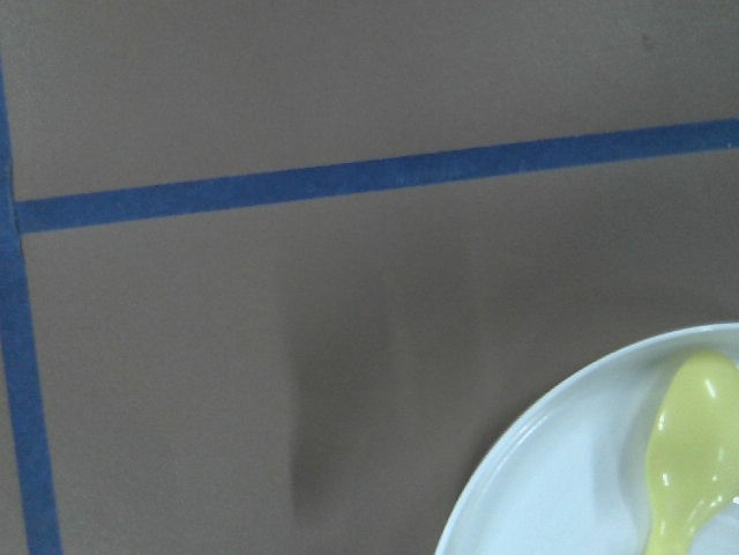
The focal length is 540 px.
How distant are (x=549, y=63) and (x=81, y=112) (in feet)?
0.48

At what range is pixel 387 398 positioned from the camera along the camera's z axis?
17.1 centimetres

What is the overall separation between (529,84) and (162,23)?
0.12 metres

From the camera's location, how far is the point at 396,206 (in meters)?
0.17

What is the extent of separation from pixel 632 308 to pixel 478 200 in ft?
0.20

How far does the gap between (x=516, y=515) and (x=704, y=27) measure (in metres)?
0.17

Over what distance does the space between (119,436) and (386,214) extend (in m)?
0.11

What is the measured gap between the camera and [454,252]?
0.561 ft

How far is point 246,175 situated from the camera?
0.17 meters

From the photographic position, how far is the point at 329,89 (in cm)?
16.8

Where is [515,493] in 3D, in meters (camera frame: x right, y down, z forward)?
(0.045, 0.066, 0.166)

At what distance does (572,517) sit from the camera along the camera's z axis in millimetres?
169

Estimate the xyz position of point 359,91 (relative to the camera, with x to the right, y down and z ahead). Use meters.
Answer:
(-0.003, -0.059, 0.169)

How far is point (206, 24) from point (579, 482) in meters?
0.18

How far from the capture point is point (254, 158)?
0.17m

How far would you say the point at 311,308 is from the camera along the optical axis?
0.17 meters

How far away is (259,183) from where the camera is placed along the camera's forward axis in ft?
0.55

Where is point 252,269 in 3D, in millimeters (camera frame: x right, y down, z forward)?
(-37, -3, 168)
